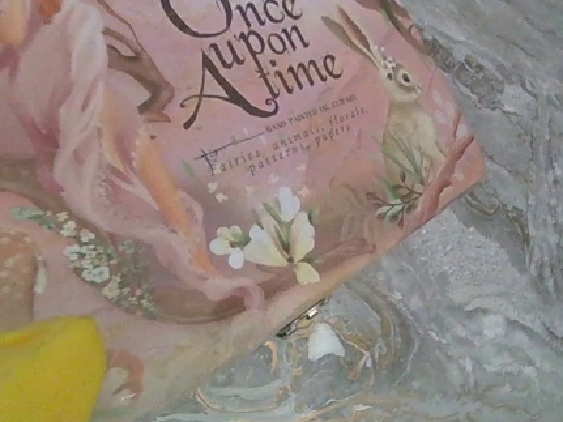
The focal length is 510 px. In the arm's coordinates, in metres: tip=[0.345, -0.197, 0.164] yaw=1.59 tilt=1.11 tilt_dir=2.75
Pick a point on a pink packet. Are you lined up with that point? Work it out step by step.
Pink packet: pixel (183, 99)
Going straight down, the gripper lands at: (201, 369)
Gap right in the picture ≈ -0.018 m
Gap up in the picture ≈ 0.077 m
Picture right, in the arm's axes = (cos(yaw), sin(yaw)) = (cos(1.59), sin(1.59)) = (-0.019, 1.000)
Picture up, in the arm's axes = (-sin(yaw), cos(yaw)) = (-1.000, -0.019)
Move = gap right × picture right + gap up × picture up = -0.018 × (-0.019, 1.000) + 0.077 × (-1.000, -0.019) = (-0.077, -0.019) m
Goal = tip + move = (0.345, -0.197) + (-0.077, -0.019) = (0.268, -0.216) m
Distance to move = √((-0.077)² + (-0.019)²) = 0.079 m
Lined up (within 0.02 m)? 0.079 ≥ 0.02, so no
